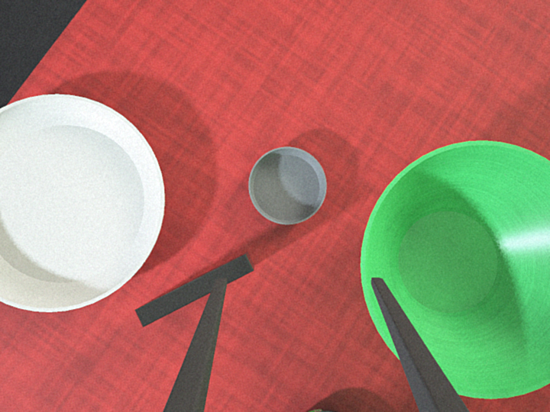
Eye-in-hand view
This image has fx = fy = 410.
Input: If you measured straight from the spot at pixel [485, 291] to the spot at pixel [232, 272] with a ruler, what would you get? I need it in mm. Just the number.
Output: 183
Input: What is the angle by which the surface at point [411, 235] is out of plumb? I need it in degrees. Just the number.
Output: 89
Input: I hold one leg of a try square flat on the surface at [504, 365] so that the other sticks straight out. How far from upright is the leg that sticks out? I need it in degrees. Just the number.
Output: 56
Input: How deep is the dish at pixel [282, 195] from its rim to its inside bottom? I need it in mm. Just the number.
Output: 11
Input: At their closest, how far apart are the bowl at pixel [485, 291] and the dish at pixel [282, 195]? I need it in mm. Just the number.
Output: 41
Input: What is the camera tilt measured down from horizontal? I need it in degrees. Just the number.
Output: 85
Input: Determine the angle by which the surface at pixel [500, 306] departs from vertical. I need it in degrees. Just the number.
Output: 42
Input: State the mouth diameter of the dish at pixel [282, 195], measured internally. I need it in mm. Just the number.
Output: 52
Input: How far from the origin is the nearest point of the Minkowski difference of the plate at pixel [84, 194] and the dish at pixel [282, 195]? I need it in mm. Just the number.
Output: 57
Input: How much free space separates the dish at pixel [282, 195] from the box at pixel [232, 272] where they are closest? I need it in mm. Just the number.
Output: 26
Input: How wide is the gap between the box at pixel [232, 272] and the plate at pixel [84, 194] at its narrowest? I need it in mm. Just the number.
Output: 19
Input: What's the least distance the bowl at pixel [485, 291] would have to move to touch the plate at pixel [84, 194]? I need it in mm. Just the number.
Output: 130
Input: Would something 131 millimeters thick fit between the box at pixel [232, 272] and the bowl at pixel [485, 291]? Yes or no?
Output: no
